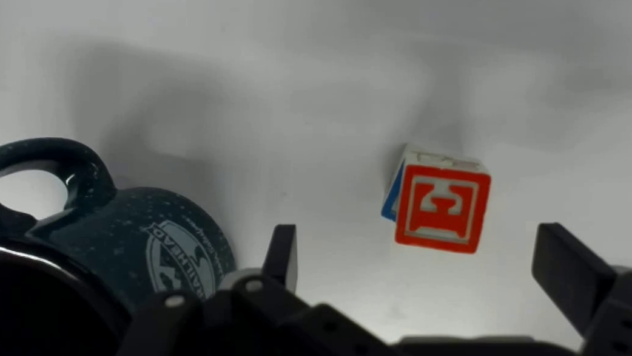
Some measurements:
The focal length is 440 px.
depth from camera for the dark glossy mug at pixel (x=144, y=250)
Answer: about 18.5 cm
How much distance separates the camera from the spot at (x=409, y=155)?
Answer: about 17.4 cm
The spot at (x=43, y=222) vs the spot at (x=230, y=159): is the first one nearer the camera? Write 1 for yes and 0 for no.
Answer: 1
